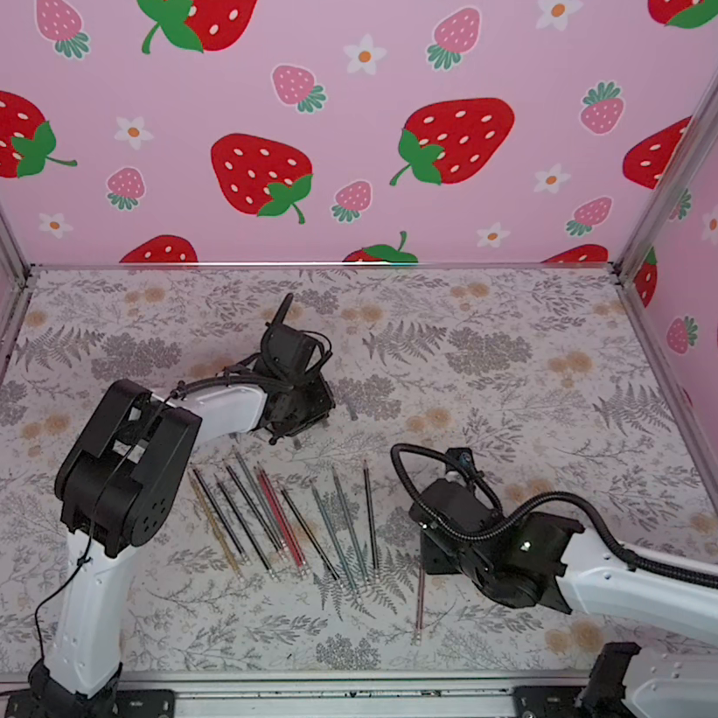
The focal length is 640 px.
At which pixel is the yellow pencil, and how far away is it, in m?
(199, 491), 0.947 m
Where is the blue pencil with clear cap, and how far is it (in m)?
(273, 526), 0.912 m
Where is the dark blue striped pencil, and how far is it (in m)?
(218, 481), 0.962 m
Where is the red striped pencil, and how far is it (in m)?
(296, 548), 0.889 m
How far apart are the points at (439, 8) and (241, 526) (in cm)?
78.6
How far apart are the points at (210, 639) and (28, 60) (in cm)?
85.5
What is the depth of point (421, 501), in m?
0.651
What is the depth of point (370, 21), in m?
0.917
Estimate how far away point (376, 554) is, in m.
0.885
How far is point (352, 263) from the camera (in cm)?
127.4
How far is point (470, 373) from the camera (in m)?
1.087
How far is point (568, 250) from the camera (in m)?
1.254
